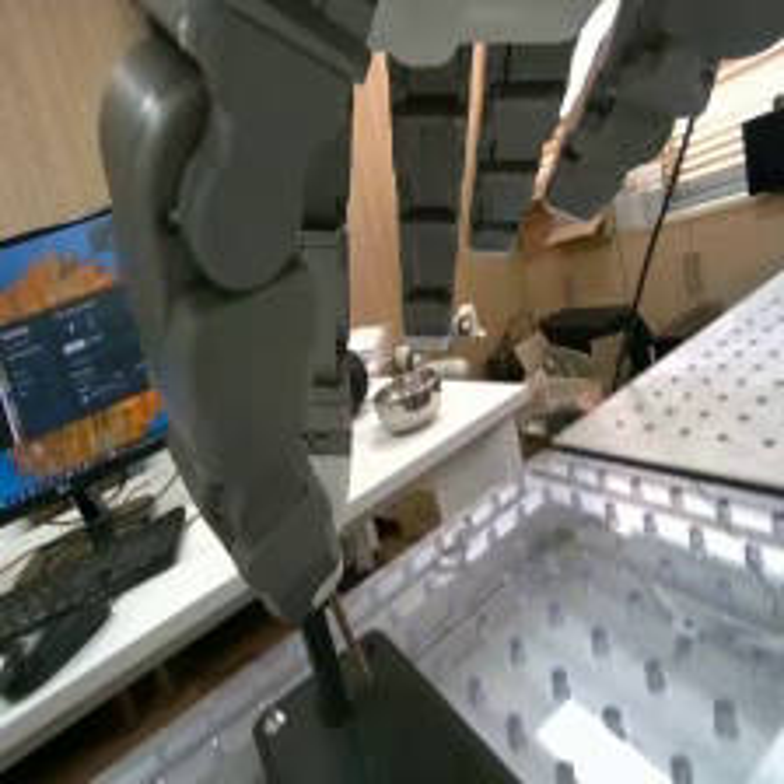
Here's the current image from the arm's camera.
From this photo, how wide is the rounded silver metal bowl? 10.2 centimetres or so.
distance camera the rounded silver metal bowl The depth is 74.4 centimetres.
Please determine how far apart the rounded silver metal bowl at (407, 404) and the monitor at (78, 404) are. Roughly 55.4 centimetres in a straight line.
